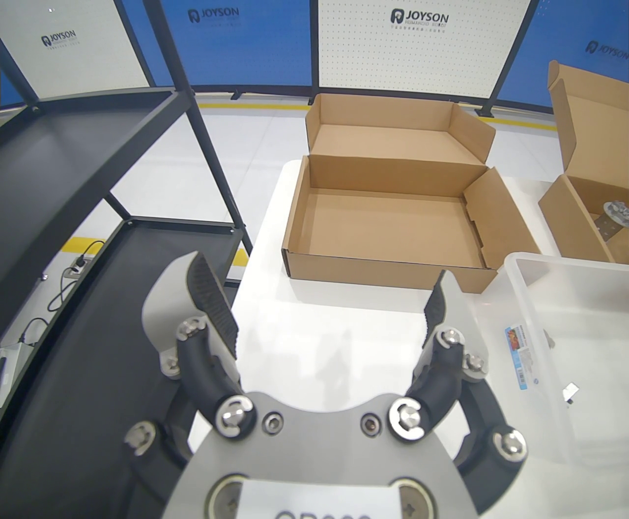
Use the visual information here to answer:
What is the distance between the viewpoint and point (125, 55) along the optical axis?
1.583 meters

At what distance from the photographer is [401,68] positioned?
1.623 meters

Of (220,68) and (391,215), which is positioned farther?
(220,68)

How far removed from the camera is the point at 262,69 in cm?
172.6

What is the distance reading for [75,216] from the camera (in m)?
0.267

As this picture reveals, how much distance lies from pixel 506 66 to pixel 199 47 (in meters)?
2.231

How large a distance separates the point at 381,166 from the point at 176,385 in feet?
1.388

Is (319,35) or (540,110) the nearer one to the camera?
(319,35)

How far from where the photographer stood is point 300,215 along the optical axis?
37.5 cm

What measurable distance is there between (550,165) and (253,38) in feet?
7.342

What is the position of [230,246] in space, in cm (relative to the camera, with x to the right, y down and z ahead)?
(-21.4, -3.7, 63.4)

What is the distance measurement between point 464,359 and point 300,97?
7.541 ft

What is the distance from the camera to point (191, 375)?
74 mm

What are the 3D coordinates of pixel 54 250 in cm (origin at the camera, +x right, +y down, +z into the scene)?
(-29.0, -1.2, 24.8)

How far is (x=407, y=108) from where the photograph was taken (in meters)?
0.525

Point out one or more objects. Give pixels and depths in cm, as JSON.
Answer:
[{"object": "bin", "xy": [564, 315], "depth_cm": 30.1}, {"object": "black shelf rack", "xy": [74, 197], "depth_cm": 26.3}, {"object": "bare floor", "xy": [393, 221], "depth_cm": 40.3}]

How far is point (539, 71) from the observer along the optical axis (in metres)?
1.539

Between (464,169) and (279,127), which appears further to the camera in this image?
(279,127)
